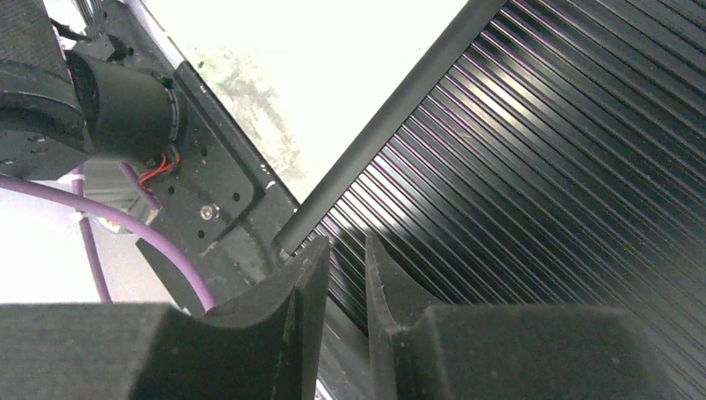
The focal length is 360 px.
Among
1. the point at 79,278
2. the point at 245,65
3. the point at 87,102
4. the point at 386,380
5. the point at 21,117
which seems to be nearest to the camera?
the point at 386,380

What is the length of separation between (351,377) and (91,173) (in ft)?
0.835

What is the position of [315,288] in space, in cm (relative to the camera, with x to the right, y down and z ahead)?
(-1.4, 2.9, 11.5)

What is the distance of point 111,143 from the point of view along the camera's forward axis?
0.702ft

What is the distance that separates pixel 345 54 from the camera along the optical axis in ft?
0.728

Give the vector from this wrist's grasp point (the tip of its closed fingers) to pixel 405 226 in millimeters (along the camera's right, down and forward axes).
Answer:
(25, -7, 0)

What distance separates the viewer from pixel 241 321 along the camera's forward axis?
64mm

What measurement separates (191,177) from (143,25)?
0.420 ft

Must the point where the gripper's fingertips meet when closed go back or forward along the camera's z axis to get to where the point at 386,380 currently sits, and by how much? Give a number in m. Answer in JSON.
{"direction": "back", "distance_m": 0.093}

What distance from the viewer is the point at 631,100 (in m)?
0.122

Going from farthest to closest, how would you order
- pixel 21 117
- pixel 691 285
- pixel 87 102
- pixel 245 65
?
pixel 245 65 → pixel 87 102 → pixel 21 117 → pixel 691 285

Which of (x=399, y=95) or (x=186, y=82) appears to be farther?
(x=186, y=82)

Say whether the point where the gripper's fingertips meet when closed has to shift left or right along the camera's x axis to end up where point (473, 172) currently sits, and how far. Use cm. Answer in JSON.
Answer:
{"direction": "right", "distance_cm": 5.0}

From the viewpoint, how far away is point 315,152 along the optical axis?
0.760 feet

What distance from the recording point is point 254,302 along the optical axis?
80mm

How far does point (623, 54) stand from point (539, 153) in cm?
4.1

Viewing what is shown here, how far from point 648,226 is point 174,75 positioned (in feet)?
0.946

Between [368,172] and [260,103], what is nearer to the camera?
[368,172]

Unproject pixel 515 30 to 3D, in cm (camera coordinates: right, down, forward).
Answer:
(5.7, -6.2, 13.2)

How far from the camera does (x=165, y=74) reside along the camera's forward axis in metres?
0.257

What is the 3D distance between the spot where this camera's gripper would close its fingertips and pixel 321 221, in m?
0.019

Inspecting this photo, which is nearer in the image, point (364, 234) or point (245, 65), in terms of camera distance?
point (364, 234)

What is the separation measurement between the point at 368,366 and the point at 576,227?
151mm

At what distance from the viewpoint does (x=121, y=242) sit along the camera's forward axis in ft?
0.939

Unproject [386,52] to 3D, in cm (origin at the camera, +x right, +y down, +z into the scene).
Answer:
(1.6, -8.6, 21.3)

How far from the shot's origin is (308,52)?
23.0 centimetres

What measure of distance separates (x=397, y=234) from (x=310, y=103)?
0.120 metres
